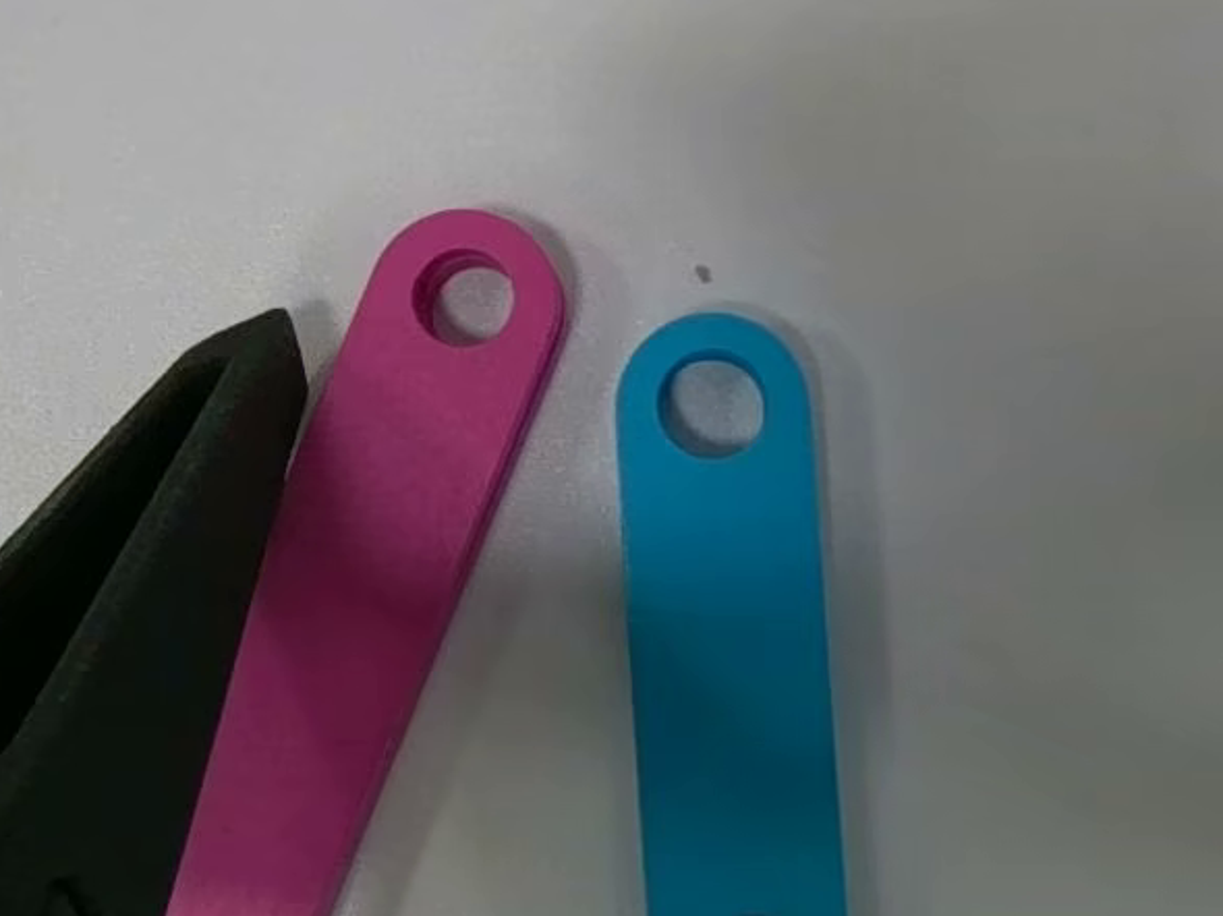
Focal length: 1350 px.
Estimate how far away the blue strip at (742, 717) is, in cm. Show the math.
True span: about 1.8 cm
Edges: (634, 725), (830, 711)
Span in pixels = sqrt((830 - 634)^2 + (725 - 711)^2) = 196 px
Depth = focal length * true span / span in pixels = 1350 * 1.8 / 196 = 12.4 cm
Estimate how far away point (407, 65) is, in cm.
13.3
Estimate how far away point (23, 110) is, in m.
0.13
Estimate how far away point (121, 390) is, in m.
0.13
